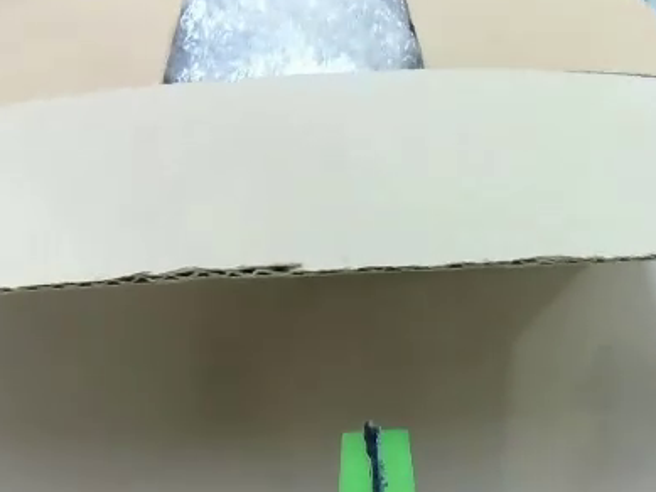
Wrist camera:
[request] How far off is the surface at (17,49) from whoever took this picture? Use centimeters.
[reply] It's about 24.8 centimeters away.
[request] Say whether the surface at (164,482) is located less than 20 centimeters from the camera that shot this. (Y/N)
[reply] N
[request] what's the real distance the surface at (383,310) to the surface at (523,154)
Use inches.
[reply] It comes to 5.8 inches.
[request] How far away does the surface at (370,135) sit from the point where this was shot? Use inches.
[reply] Maybe 6.6 inches.
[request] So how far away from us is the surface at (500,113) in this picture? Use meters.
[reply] Estimated at 0.181 meters.
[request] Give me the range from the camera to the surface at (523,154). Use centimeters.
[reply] Approximately 15.6 centimeters.
